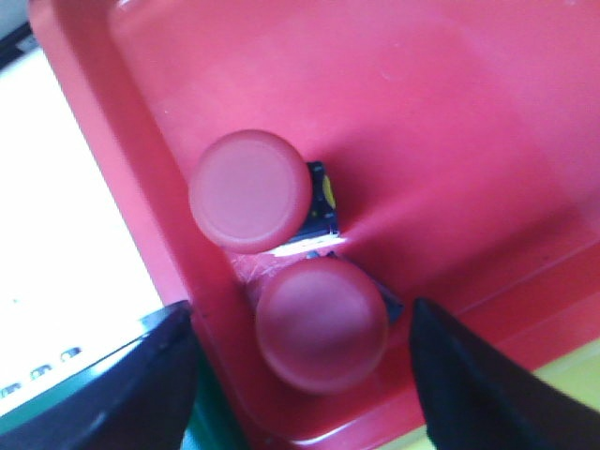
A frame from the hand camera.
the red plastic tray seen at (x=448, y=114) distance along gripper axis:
3.7 in
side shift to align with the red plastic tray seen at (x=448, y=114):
Right by 2.4 in
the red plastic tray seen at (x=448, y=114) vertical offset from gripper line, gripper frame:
Up by 1.7 in
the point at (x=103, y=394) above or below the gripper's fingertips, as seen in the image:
Below
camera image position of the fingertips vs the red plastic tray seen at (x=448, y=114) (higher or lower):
Lower
